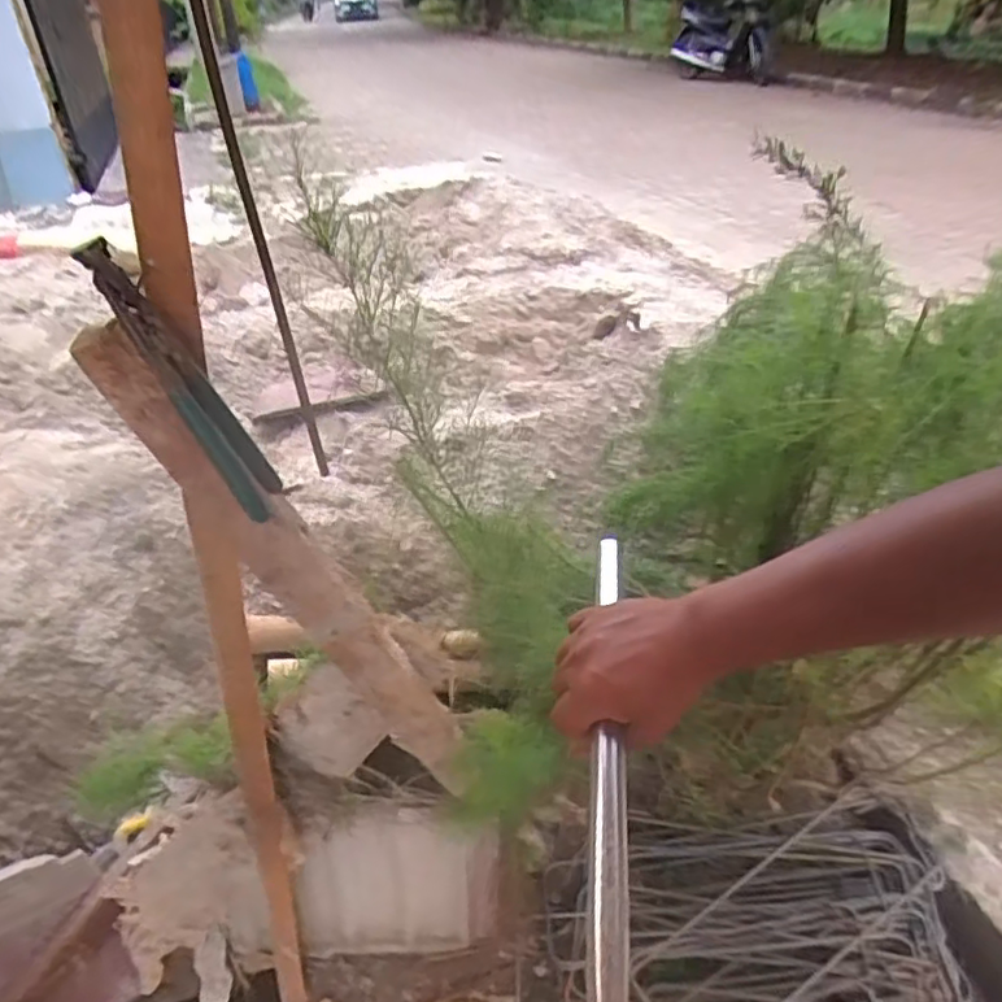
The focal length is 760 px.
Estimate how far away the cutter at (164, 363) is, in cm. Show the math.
Edges: (83, 244), (272, 513)
True span across the view ≈ 23.5 cm
Apparent span = sqrt((272 - 83)^2 + (513 - 244)^2) = 329 px
Depth = focal length * true span / apparent span = 760 * 23.5 / 329 = 54.3 cm
